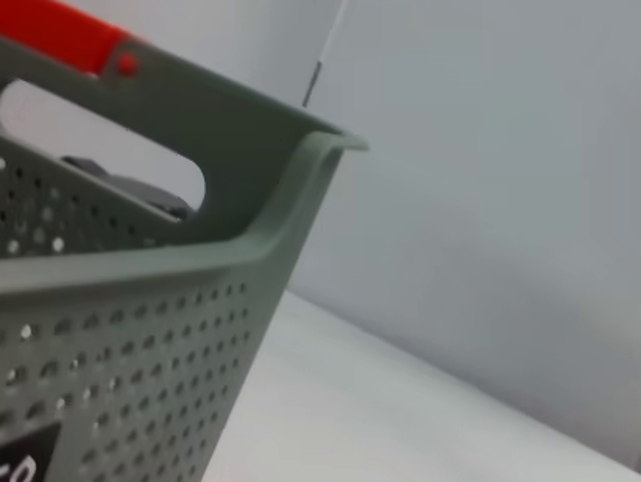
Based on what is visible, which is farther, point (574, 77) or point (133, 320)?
point (574, 77)

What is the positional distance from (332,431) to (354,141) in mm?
320

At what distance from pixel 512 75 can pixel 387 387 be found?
293mm

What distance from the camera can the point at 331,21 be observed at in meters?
0.849

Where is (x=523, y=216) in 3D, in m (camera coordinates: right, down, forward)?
(0.178, -0.022, 0.825)

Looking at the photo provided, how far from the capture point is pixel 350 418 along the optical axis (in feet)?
2.090

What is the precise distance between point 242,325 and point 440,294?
1.829ft

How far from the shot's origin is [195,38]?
2.234 feet

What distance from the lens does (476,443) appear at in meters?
0.684

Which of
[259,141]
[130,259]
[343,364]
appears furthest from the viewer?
[343,364]

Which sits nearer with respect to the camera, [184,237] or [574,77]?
[184,237]

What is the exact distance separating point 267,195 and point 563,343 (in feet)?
1.700

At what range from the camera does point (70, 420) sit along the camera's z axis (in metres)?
0.233

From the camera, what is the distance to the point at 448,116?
0.834 metres

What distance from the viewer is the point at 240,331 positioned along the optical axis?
0.315 m

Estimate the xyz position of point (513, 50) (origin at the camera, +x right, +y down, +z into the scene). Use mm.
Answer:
(167, -165, 811)

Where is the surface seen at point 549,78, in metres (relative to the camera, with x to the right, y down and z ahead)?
(0.197, -0.139, 0.805)

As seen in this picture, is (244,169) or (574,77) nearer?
(244,169)

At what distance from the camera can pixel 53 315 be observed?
0.205 metres

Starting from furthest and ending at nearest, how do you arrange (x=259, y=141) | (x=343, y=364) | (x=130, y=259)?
(x=343, y=364), (x=259, y=141), (x=130, y=259)

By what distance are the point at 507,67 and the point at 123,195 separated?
1.618 feet

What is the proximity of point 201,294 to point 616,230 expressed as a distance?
0.605m

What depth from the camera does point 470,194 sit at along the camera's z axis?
0.836m
